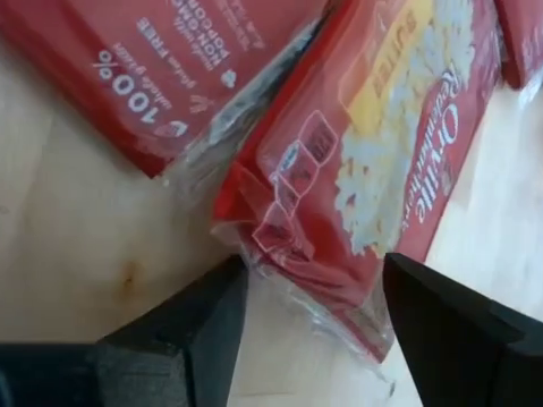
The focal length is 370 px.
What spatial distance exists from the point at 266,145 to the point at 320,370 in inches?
3.57

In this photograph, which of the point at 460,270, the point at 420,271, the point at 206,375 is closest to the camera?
the point at 206,375

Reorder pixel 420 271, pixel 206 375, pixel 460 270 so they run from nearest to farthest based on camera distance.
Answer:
pixel 206 375, pixel 420 271, pixel 460 270

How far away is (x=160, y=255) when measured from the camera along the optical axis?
0.305 ft

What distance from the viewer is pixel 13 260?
0.074 metres

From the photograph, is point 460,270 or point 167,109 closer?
point 167,109

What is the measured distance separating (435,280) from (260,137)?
53mm

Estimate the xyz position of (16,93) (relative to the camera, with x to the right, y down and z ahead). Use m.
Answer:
(-0.050, -0.022, 0.072)

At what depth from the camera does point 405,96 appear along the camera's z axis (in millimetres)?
119

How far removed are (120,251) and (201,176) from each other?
0.027 metres

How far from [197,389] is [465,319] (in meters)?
0.050

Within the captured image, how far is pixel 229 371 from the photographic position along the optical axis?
8.6cm

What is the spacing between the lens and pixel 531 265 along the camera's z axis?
0.262 metres

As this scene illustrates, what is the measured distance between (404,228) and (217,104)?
0.077 metres

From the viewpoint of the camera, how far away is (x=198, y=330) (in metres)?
0.063

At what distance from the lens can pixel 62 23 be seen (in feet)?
0.214

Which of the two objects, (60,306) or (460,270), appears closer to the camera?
(60,306)

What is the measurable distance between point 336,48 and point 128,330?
8.2cm

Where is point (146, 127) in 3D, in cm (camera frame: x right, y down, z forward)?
(-2.6, -1.6, 7.6)

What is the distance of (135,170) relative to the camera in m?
0.087

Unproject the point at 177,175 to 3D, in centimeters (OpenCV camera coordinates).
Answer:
(-2.4, -0.7, 9.4)

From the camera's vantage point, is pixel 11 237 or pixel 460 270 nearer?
pixel 11 237

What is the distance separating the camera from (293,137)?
8.9 cm
